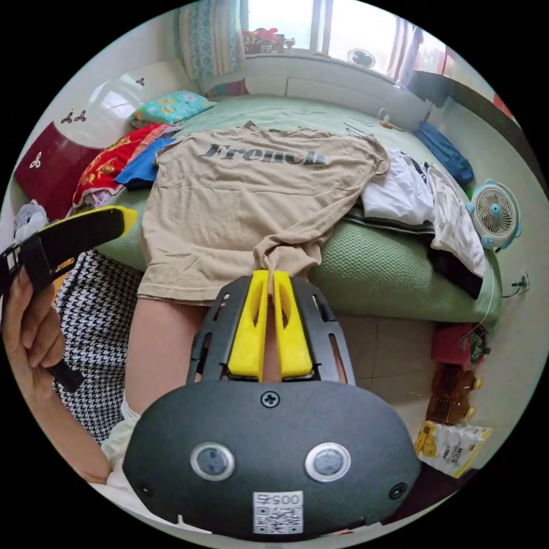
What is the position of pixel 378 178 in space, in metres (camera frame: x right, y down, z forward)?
(0.237, -0.232, 0.281)

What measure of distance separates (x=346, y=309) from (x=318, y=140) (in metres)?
0.509

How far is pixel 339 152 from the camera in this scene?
34.0 centimetres

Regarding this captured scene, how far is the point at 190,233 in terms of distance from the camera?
0.302 m

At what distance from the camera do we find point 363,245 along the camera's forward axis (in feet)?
0.914

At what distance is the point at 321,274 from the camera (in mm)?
283

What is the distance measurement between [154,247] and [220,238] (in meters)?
0.145

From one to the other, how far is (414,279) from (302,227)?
0.876 feet

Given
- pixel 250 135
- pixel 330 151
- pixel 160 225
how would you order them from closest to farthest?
pixel 160 225 → pixel 330 151 → pixel 250 135

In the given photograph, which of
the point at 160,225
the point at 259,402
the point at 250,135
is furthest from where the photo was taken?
the point at 250,135

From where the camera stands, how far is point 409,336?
25.78 inches

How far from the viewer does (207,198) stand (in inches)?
12.88

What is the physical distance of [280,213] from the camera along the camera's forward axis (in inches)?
11.78

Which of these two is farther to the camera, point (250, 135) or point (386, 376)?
point (386, 376)

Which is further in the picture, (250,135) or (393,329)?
(393,329)

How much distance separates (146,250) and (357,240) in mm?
449

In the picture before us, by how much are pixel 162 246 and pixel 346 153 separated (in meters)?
0.506

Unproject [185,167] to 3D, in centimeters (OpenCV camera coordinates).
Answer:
(-26.3, -32.0, 35.4)

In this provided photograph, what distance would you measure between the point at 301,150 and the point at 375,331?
0.820m

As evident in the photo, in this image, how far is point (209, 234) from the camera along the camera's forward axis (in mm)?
300

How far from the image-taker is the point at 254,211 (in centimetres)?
30.1

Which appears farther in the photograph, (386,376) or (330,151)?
(386,376)

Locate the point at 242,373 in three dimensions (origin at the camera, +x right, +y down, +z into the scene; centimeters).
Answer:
(-1.4, 3.9, 5.8)
